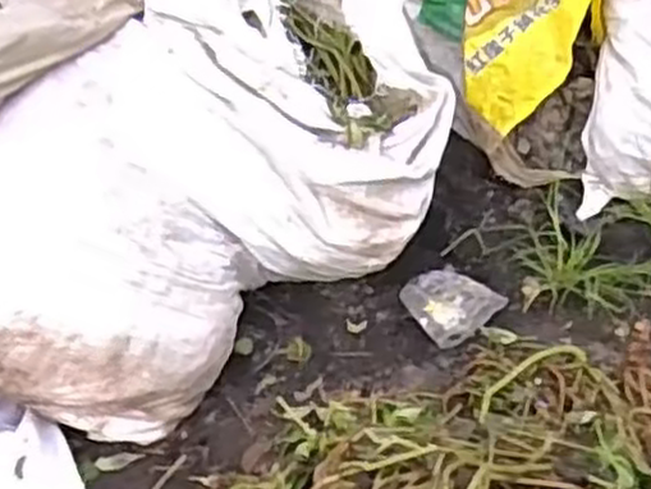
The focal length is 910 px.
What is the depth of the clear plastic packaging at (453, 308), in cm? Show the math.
Endpoints: (429, 338), (487, 286)
Physical size ≈ 11.2 cm
Apparent size = sqrt((487 - 429)^2 + (338 - 286)^2) = 78 px
Depth = focal length * physical size / apparent size = 910 * 11.2 / 78 = 130.7 cm
